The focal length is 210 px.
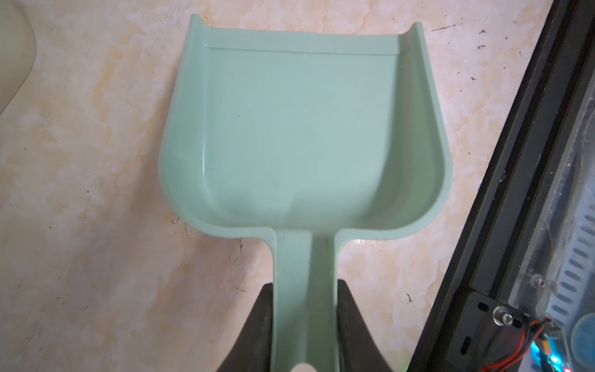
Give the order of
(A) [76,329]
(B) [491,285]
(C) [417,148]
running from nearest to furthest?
(C) [417,148]
(A) [76,329]
(B) [491,285]

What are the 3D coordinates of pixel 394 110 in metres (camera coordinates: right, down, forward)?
(0.058, -0.039, 0.128)

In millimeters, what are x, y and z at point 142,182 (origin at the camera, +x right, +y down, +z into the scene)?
(-135, 4, 177)

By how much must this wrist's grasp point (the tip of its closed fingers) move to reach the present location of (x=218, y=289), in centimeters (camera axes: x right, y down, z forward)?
(-7.0, 3.9, 8.6)

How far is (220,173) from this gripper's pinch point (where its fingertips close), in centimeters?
7.6

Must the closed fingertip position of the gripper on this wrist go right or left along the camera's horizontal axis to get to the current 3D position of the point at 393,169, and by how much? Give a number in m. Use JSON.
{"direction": "right", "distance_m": 0.056}

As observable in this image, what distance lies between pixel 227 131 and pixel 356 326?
0.112 metres

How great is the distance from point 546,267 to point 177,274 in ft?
1.112

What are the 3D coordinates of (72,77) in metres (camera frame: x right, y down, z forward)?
(-0.192, -0.079, 0.175)

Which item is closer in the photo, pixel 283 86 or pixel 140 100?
pixel 283 86

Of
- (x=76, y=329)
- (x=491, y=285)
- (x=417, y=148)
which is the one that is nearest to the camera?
(x=417, y=148)

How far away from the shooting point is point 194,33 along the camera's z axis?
0.126 meters

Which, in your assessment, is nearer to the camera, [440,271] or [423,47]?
[423,47]

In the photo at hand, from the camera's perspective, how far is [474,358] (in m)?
0.182

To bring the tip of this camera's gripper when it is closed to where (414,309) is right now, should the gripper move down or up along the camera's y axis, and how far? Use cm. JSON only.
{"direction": "down", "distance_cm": 6.3}

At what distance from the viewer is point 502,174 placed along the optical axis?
0.200 m

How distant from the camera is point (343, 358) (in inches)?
2.58

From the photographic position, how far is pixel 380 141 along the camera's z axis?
12.6 cm

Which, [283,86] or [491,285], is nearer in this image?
[283,86]

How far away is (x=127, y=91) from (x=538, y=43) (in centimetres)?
39.3

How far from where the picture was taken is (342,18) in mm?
194

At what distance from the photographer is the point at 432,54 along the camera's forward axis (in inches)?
7.86

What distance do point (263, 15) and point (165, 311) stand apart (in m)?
0.256

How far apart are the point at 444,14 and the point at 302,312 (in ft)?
0.886

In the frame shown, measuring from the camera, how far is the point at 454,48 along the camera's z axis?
20.2cm

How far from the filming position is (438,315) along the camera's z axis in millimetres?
200

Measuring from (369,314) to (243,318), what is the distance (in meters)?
0.112
